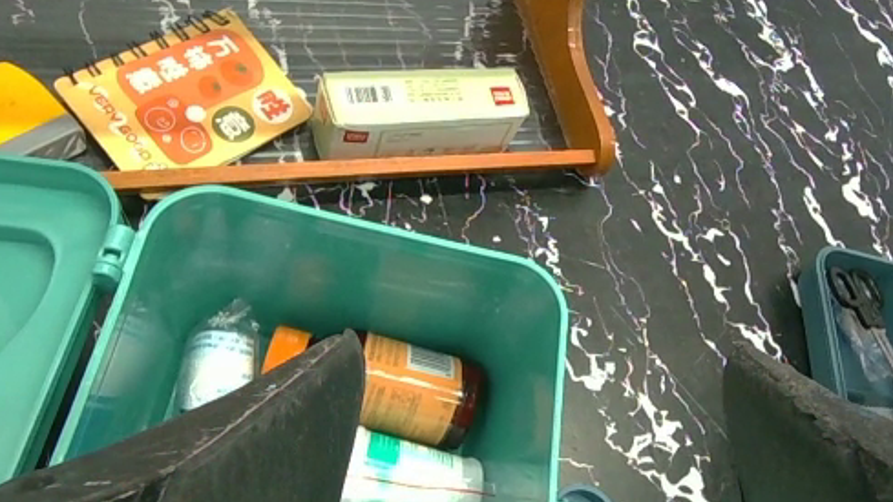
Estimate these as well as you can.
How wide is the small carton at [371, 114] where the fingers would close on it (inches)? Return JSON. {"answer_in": 1.8}
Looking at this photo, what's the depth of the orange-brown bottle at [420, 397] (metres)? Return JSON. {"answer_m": 0.324}
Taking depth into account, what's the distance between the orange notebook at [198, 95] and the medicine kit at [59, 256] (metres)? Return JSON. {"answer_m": 0.174}
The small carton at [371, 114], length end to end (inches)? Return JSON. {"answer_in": 4.7}
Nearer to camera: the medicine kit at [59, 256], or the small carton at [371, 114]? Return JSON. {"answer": "medicine kit"}
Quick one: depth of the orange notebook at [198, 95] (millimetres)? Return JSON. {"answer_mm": 388}
